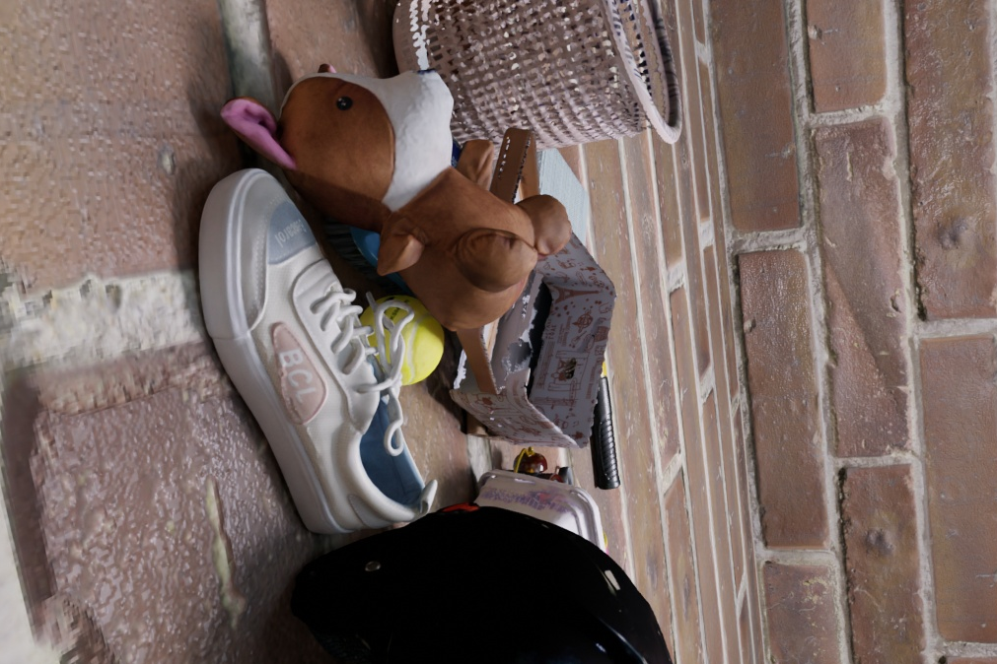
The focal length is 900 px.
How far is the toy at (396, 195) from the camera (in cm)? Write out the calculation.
Endpoints: (299, 80), (518, 297)
Real size ≈ 19.0 cm
Size in pixels = √((518 - 299)² + (297 - 80)²) = 308 px
Depth = focal length · real size / size in pixels = 900 · 19.0 / 308 = 55.5 cm
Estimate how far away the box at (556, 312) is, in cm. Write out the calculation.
Endpoints: (530, 132), (473, 420)
Real size ≈ 24.7 cm
Size in pixels = √((530 - 473)² + (420 - 132)²) = 294 px
Depth = focal length · real size / size in pixels = 900 · 24.7 / 294 = 75.6 cm
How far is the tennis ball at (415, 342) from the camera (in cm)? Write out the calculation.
Endpoints: (375, 300), (434, 370)
Real size ≈ 6.6 cm
Size in pixels = √((434 - 375)² + (370 - 300)²) = 92 px
Depth = focal length · real size / size in pixels = 900 · 6.6 / 92 = 64.6 cm
